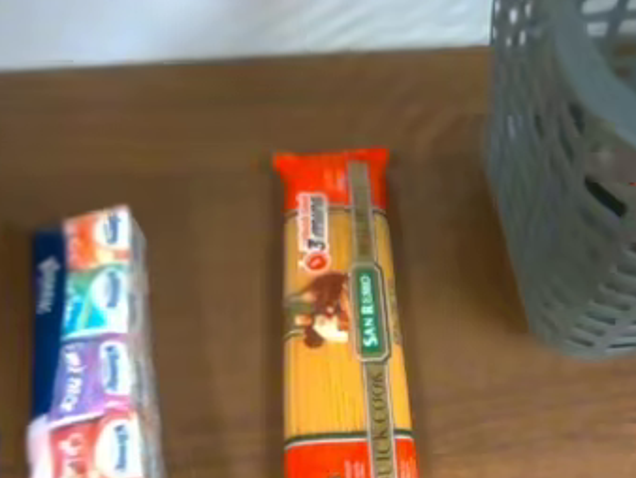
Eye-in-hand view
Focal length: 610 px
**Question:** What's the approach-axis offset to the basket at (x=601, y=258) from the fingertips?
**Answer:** ~8.0 inches

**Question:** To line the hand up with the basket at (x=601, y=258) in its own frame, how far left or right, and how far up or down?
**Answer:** right: 4.6 inches; down: 3.3 inches

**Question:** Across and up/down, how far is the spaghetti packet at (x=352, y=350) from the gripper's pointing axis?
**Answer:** left: 0.6 inches; down: 7.8 inches

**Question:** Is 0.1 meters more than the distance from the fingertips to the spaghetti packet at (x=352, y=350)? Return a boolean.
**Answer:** false

